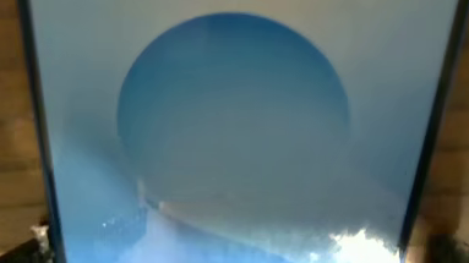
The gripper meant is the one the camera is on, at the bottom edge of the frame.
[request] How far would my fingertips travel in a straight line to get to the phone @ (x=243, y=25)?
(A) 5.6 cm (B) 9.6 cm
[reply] (A) 5.6 cm
